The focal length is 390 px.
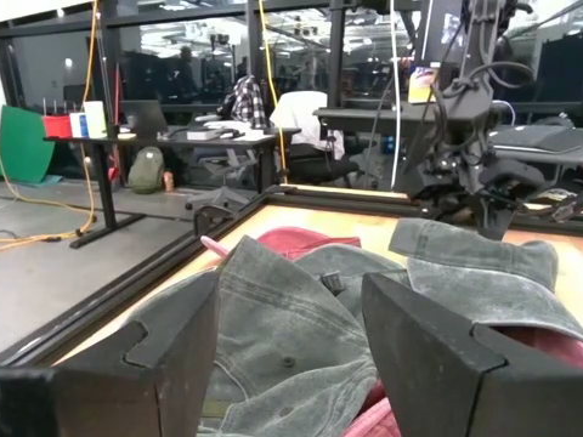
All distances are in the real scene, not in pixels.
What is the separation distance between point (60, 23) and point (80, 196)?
4.732 feet

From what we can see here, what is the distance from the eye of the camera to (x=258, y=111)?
264.3cm

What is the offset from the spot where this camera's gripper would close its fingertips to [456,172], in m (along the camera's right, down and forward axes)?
(0.213, -0.080, 0.423)

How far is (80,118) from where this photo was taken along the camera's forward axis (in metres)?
2.130

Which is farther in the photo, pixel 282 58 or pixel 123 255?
pixel 282 58

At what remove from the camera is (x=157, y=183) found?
3.335 m

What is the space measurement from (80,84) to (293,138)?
2071 mm

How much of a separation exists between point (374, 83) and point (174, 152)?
5.722ft

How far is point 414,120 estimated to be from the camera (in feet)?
3.737

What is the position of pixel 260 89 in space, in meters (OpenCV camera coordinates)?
(-0.223, -0.907, 2.753)

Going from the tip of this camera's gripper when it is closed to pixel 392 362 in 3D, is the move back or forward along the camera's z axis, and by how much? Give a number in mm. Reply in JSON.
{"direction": "back", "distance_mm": 21}

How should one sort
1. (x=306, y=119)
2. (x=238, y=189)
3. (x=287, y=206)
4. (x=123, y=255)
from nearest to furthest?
(x=287, y=206), (x=123, y=255), (x=306, y=119), (x=238, y=189)

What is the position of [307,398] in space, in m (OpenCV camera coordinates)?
(0.011, 0.126, 0.274)

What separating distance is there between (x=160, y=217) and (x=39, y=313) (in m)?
1.235

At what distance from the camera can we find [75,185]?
3.385 m

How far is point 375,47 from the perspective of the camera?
2975mm

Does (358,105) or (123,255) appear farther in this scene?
(123,255)

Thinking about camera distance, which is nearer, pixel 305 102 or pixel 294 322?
pixel 294 322

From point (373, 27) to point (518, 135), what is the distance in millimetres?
2099

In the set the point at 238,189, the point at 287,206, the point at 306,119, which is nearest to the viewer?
the point at 287,206

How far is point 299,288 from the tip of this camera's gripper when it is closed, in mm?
216

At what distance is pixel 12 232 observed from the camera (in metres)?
2.397

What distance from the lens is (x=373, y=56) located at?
2996 millimetres

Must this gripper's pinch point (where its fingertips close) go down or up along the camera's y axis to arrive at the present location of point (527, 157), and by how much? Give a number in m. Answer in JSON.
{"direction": "up", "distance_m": 0.171}

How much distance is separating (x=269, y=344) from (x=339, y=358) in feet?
0.180

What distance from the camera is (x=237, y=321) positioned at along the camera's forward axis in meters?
0.309

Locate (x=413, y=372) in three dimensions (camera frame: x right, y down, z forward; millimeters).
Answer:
(24, 31, 80)
